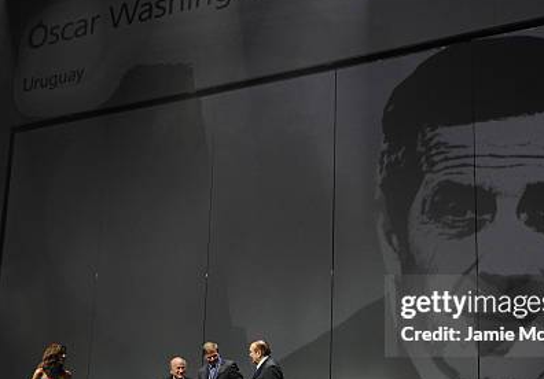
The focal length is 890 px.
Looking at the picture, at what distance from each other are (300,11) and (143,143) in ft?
8.62

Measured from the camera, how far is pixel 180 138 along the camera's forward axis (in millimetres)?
11224

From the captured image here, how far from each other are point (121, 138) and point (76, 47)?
1.66 metres

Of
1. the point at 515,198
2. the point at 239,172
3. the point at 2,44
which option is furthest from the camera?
the point at 2,44

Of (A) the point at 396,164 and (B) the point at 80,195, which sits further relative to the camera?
(B) the point at 80,195

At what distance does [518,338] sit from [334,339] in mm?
2010

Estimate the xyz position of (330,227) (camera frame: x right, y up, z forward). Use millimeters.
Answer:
(655, -424, 9949)

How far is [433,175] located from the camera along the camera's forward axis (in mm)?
9524

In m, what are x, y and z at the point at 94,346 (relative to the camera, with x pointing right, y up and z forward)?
(-2.22, -1.96, 11.14)

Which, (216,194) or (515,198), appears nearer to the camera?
(515,198)

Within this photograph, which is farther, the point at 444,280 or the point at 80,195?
the point at 80,195

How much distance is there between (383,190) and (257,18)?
2817 millimetres

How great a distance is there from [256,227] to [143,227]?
1645 mm

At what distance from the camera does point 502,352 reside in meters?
8.70

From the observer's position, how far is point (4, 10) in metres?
13.4

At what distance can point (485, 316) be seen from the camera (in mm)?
8866

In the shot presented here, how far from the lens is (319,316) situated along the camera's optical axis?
9768mm

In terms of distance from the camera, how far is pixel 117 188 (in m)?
11.6

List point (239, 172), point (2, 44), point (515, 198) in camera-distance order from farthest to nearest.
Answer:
point (2, 44), point (239, 172), point (515, 198)

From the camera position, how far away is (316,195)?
1012 centimetres

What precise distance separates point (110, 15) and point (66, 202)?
8.53ft

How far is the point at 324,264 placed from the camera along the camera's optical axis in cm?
988

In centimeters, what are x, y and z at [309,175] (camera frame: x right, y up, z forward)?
(43, 17, 1022)
